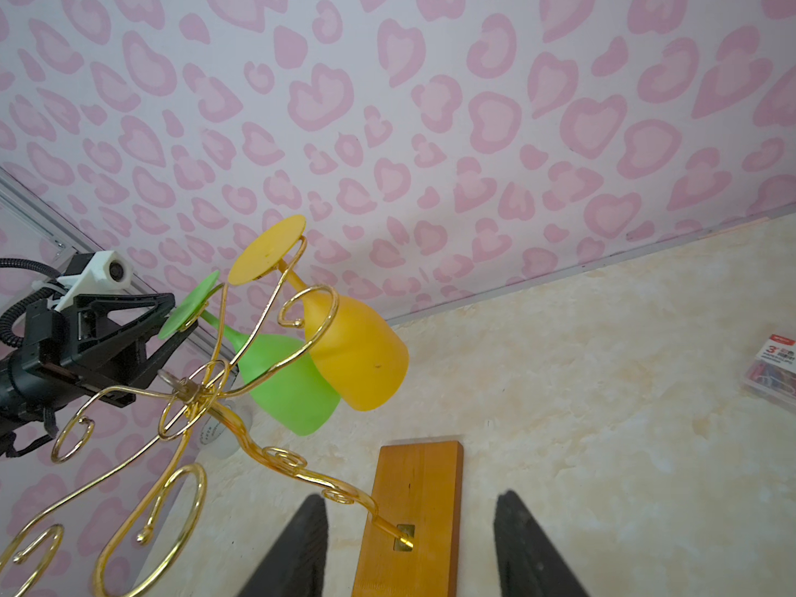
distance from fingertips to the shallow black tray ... No shallow black tray in view
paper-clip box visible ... True
